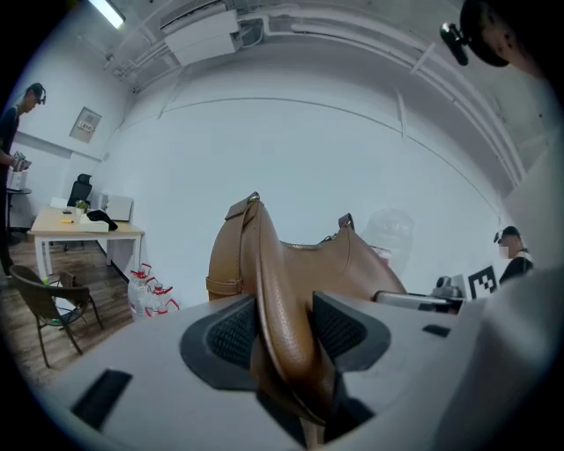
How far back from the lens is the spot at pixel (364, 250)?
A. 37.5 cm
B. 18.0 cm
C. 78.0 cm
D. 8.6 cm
B. 18.0 cm
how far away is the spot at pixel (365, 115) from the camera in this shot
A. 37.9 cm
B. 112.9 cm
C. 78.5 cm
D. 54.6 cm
C. 78.5 cm
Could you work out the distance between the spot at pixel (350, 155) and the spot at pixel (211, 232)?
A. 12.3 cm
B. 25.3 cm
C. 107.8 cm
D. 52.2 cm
C. 107.8 cm
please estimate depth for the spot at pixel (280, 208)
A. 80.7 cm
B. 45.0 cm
A. 80.7 cm
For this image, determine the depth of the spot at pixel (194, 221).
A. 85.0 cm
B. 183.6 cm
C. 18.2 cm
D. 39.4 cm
A. 85.0 cm
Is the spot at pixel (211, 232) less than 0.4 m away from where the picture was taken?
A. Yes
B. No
B. No
